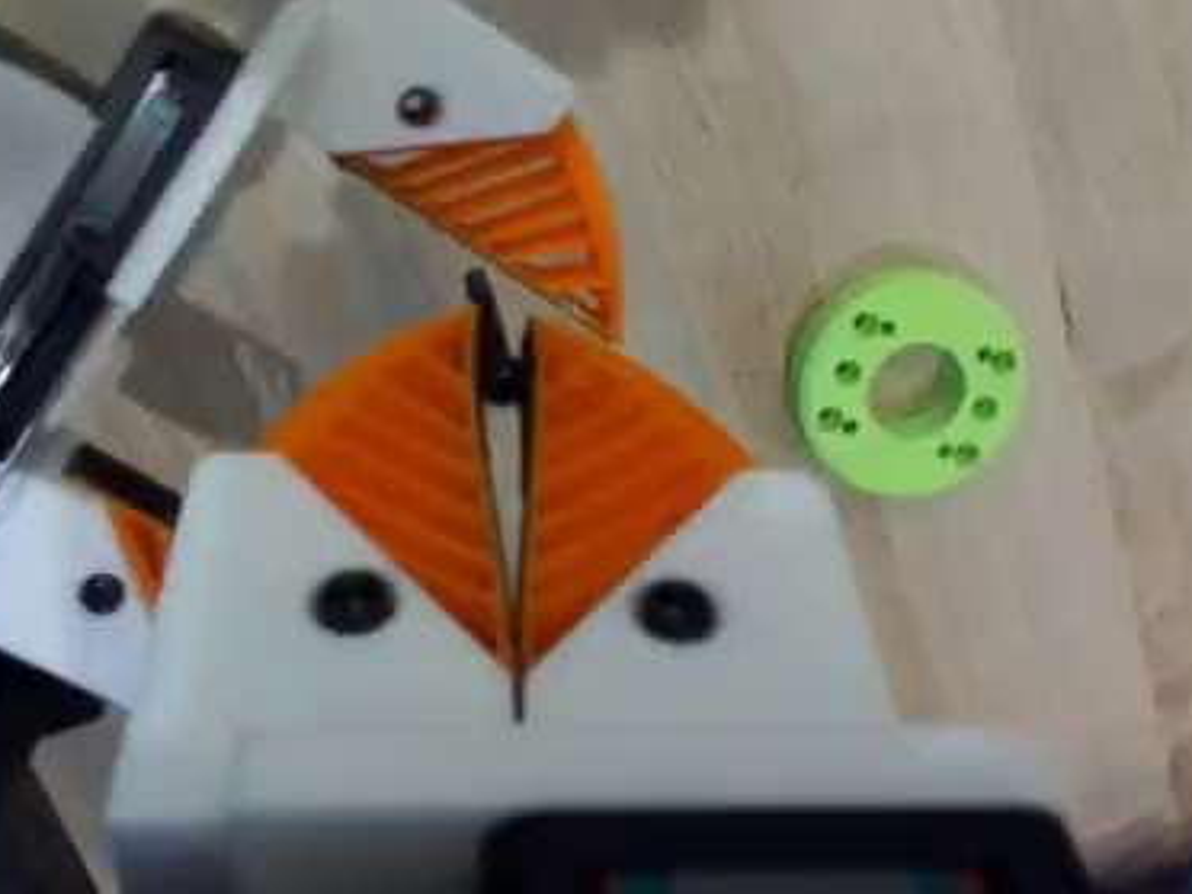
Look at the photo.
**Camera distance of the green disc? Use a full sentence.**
In camera coordinates, the green disc has a depth of 456 mm.

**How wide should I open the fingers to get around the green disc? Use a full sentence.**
A gripper closing on the green disc needs an opening of about 90 mm.

